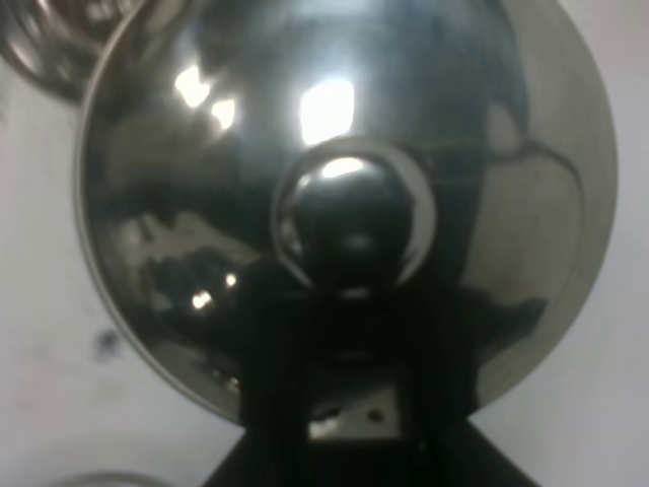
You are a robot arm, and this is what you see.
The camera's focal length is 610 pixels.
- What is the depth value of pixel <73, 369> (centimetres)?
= 22.9
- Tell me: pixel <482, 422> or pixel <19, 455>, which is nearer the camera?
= pixel <19, 455>
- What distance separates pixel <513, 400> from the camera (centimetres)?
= 31.7
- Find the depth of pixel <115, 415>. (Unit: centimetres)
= 23.6
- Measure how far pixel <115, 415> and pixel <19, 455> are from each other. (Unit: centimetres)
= 3.5
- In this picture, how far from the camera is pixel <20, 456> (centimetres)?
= 22.4
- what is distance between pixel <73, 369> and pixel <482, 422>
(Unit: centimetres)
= 19.5
